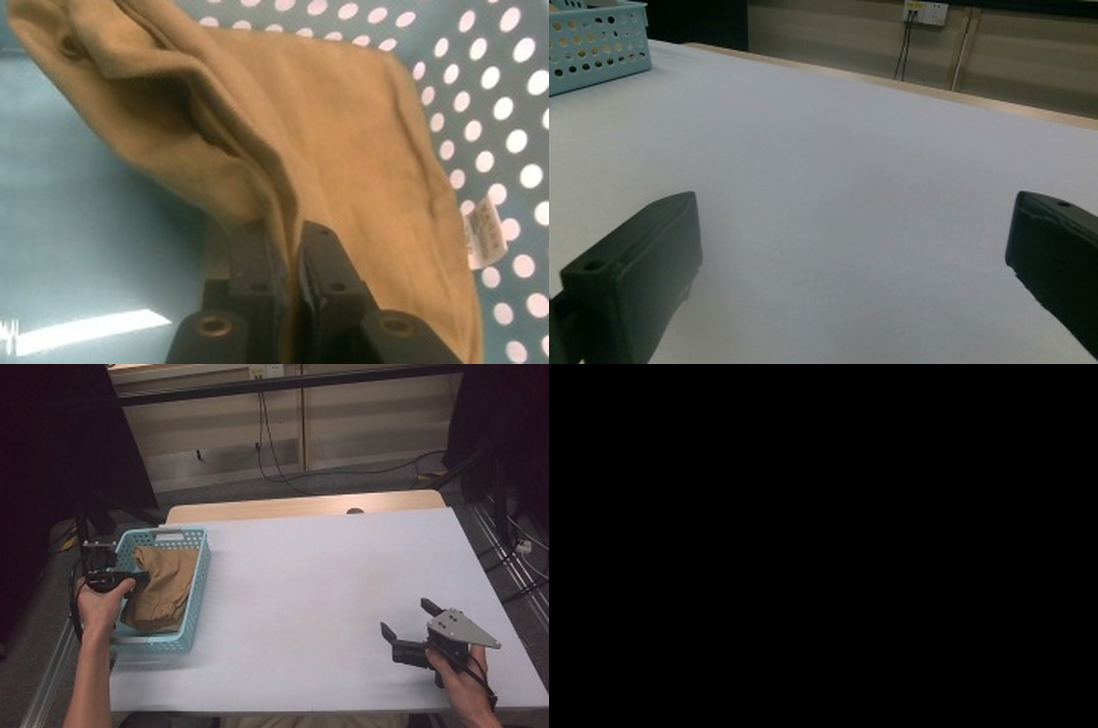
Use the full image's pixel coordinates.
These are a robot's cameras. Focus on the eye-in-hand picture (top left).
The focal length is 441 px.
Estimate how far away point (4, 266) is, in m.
0.15
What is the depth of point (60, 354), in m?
0.15
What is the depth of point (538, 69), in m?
0.16
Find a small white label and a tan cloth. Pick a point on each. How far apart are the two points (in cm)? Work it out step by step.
Small white label: pixel (485, 237), depth ≈ 18.0 cm
Tan cloth: pixel (295, 117), depth ≈ 18.9 cm
Offset across the image ≈ 9.3 cm
Depth offset = 18.9 - 18.0 = 0.9 cm
Total distance = √(offset across the image² + depth offset²) = √(9.3² + 0.9²) = 9.3 cm
